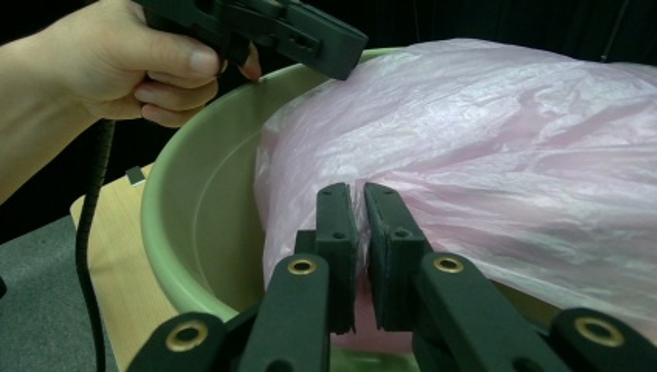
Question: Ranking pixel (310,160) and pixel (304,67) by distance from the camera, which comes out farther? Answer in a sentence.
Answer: Seen from the camera, of pixel (310,160) and pixel (304,67) the further one is pixel (304,67).

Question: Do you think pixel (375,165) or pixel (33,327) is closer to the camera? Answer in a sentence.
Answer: Of pixel (375,165) and pixel (33,327), the shallower in depth is pixel (375,165).

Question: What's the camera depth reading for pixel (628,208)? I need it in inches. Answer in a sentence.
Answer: Seen from the camera, pixel (628,208) lies at a depth of 3.6 inches.

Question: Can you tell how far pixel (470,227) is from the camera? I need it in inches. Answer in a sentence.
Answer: The camera's distance to pixel (470,227) comes out to 4.1 inches.

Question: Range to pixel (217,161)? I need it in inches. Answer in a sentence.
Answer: The image puts pixel (217,161) at a depth of 7.8 inches.

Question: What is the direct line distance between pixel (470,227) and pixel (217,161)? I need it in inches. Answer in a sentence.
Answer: The distance from pixel (470,227) to pixel (217,161) is 5.8 inches.

